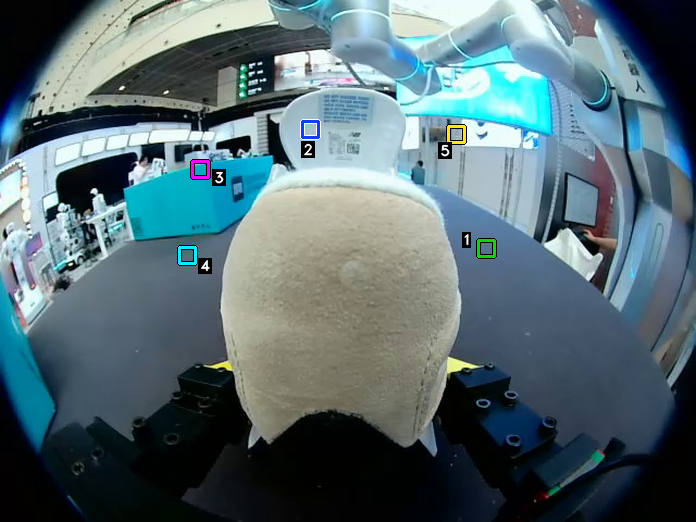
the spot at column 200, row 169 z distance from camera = 0.331 m
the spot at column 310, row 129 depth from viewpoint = 0.115 m
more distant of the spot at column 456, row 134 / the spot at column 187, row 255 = the spot at column 456, row 134
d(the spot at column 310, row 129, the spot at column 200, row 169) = 0.339 m
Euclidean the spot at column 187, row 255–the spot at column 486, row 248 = 0.482 m
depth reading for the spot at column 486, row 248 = 0.318 m
